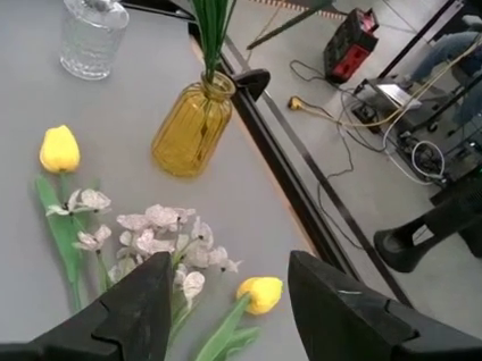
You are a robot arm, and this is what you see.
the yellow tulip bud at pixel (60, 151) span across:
33 mm
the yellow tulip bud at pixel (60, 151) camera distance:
331 mm
